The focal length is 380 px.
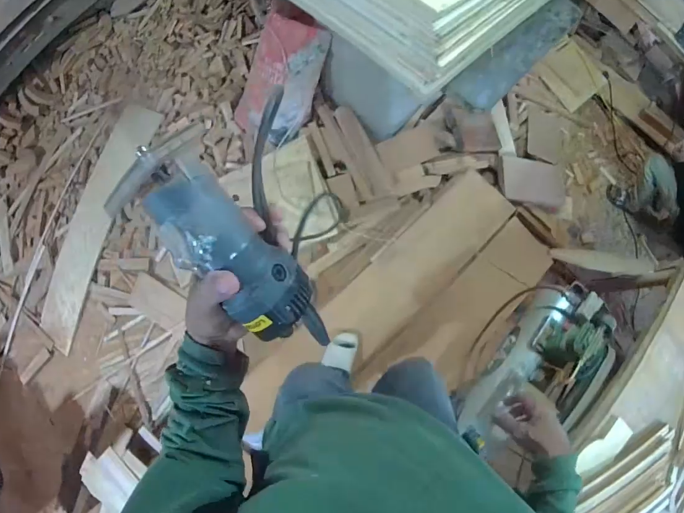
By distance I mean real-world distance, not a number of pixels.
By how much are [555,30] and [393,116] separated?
0.695 meters

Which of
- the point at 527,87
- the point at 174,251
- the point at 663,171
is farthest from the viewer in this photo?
the point at 527,87

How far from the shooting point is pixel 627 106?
1.572m

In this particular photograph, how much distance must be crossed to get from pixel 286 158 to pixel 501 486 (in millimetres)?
1436

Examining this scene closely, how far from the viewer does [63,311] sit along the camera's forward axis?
151.6 centimetres

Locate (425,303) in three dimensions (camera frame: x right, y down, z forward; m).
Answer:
(0.303, 0.175, 1.366)

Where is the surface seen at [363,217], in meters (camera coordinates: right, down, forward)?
(0.085, -0.157, 1.517)

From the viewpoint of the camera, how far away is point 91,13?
149.6cm

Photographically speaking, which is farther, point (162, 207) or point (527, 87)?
point (527, 87)

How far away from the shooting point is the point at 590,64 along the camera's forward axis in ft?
5.220

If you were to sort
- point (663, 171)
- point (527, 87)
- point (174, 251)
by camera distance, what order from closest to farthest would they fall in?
1. point (174, 251)
2. point (663, 171)
3. point (527, 87)

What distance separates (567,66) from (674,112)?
84.7cm

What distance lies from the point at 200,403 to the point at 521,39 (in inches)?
43.79

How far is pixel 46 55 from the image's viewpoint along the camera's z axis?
1.564 meters

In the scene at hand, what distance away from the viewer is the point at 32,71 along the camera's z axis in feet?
5.192

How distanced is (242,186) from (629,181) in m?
1.938

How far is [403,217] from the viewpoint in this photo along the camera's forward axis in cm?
150.1

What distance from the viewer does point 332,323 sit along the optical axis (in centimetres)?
143.9

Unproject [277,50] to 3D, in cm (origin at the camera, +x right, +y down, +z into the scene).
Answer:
(-23.6, -70.5, 116.6)

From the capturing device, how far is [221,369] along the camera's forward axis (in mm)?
372

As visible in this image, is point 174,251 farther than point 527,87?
No

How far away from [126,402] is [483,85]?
1.885m
